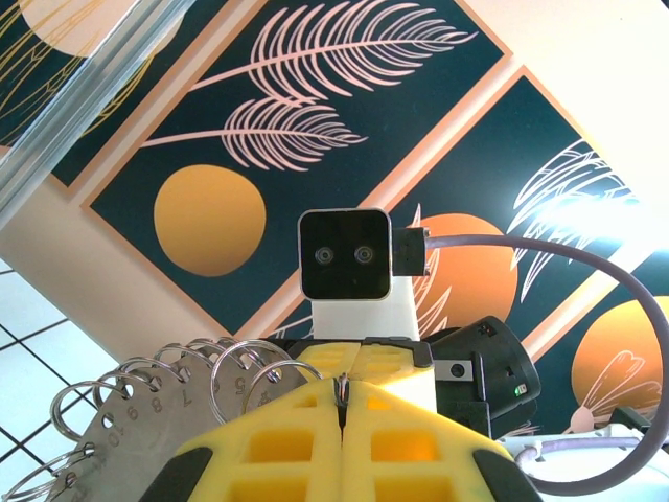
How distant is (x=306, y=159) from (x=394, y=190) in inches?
5.72

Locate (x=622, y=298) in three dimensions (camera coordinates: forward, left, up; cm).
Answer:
(66.9, -47.4, -7.4)

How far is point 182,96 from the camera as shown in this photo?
0.631 meters

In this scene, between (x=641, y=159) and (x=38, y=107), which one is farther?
(x=641, y=159)

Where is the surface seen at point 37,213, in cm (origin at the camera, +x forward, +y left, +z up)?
(65.6, 47.3, 6.3)

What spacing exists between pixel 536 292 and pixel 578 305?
74 millimetres

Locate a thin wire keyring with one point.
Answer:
[344,389]

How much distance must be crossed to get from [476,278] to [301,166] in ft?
1.087

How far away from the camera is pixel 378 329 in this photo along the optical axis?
7.88 inches

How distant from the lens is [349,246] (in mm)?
192

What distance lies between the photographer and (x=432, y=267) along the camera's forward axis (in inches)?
26.17

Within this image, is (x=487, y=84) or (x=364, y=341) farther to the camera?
(x=487, y=84)

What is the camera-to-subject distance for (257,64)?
62.3 cm

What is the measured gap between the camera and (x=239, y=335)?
2.245ft

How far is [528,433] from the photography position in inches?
27.68

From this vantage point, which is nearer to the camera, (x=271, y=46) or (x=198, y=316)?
(x=271, y=46)

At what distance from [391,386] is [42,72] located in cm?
65.1

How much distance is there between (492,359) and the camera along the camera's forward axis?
0.243 m
